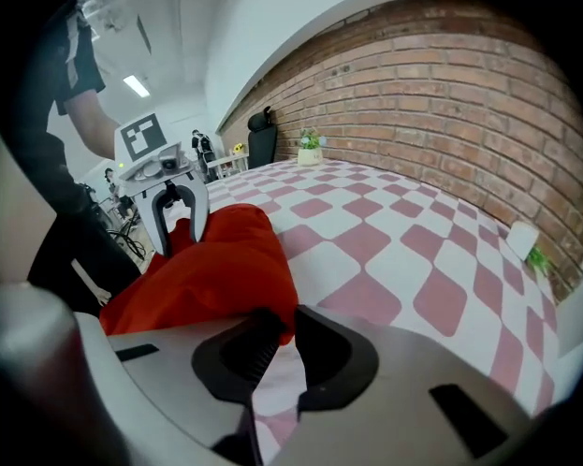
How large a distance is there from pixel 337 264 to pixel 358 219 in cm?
12.1

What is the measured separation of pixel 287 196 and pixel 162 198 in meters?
0.29

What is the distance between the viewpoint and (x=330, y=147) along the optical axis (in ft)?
2.24

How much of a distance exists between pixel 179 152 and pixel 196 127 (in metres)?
4.50

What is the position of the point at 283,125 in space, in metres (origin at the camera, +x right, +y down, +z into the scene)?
(-0.063, -0.823, 0.938)

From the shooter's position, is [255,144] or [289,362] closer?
[289,362]

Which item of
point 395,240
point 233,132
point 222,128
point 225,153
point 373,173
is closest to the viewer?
point 395,240

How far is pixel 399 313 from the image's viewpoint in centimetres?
11.5

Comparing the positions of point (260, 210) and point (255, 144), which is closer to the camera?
point (260, 210)

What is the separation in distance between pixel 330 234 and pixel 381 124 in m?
0.54

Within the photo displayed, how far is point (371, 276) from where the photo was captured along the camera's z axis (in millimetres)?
157

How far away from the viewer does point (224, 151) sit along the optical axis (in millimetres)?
3537

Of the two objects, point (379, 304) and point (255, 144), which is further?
point (255, 144)

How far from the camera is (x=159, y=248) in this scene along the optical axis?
0.14 meters

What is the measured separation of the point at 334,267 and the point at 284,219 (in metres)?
0.15

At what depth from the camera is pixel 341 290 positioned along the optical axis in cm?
14.9

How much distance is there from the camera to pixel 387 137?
1.384 ft

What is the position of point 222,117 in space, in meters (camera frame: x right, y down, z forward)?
(-1.178, -1.992, 1.893)

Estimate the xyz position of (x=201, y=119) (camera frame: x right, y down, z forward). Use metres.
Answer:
(-2.379, -3.052, 2.799)

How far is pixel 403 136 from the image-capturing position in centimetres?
37.1

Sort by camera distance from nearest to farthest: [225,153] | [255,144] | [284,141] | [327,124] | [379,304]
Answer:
[379,304], [327,124], [284,141], [255,144], [225,153]

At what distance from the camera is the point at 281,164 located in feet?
2.49

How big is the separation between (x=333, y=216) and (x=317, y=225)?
0.147 feet
